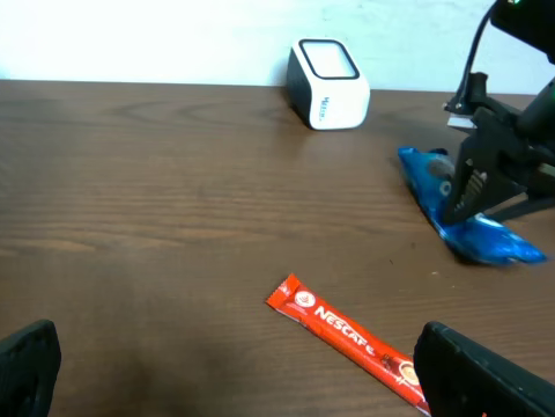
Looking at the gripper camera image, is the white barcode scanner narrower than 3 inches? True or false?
False
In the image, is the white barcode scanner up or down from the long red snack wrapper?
Up
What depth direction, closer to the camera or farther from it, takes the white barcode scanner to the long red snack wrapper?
Closer
